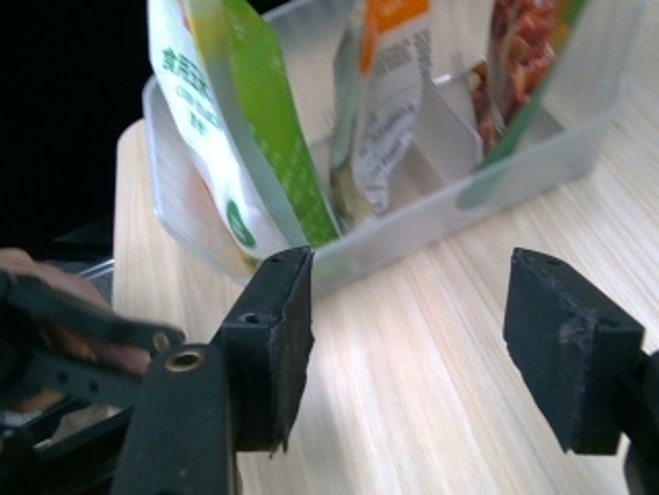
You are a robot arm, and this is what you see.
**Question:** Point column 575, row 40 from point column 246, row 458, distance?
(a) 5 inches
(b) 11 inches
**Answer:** (b)

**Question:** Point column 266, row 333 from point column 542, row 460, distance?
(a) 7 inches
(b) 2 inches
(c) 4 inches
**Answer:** (a)

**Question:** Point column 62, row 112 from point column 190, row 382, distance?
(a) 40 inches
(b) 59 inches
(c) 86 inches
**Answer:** (a)

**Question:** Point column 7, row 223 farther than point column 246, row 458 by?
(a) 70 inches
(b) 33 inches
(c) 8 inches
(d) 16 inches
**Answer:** (b)

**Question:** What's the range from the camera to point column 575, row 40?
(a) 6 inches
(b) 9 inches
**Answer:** (b)

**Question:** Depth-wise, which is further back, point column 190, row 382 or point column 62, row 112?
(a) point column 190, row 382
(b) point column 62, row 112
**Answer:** (b)

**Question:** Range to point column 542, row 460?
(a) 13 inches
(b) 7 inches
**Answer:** (b)

